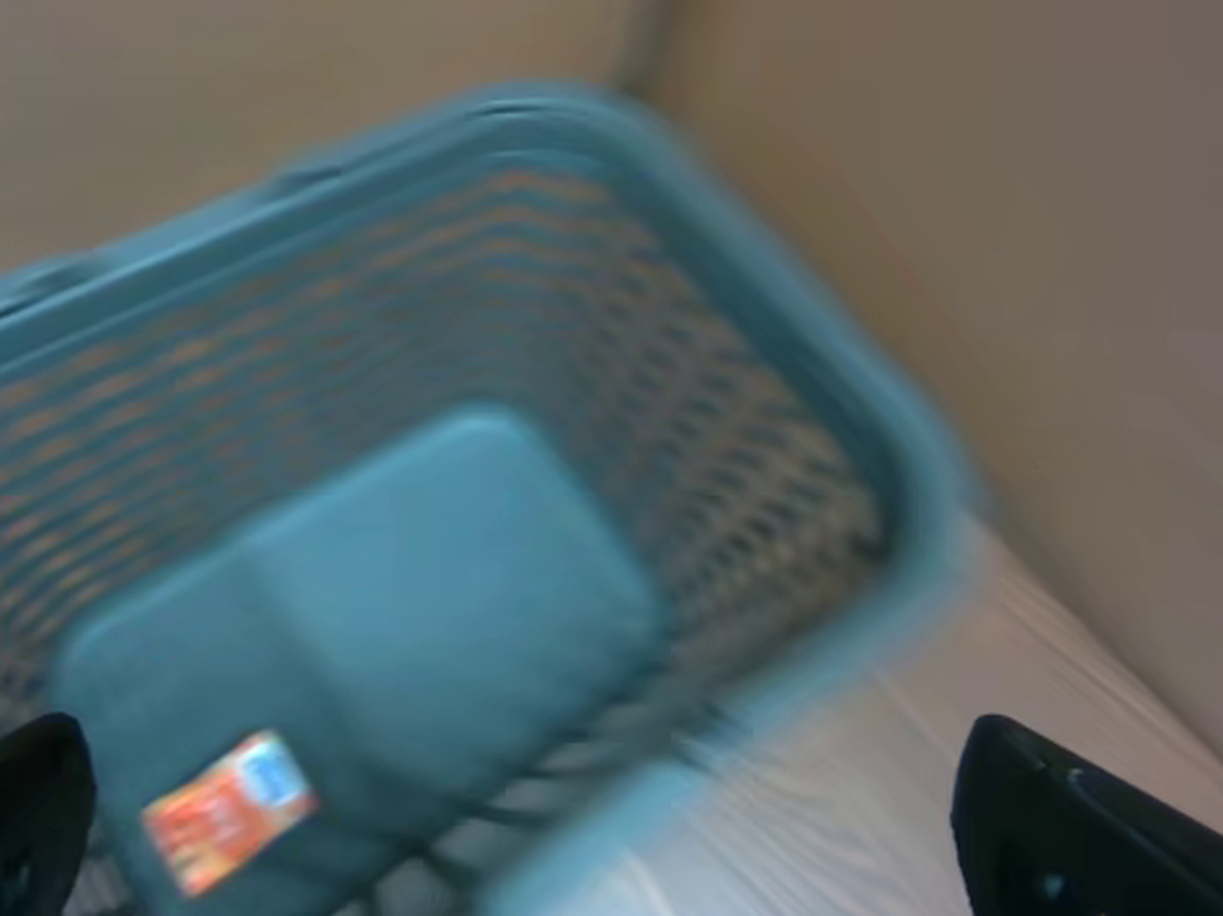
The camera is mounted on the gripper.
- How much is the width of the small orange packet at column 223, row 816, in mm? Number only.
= 55
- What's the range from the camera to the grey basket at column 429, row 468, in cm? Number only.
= 59.3
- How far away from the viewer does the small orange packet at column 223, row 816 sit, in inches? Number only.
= 18.8
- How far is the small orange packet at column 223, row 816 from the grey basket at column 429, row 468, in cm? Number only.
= 25.4
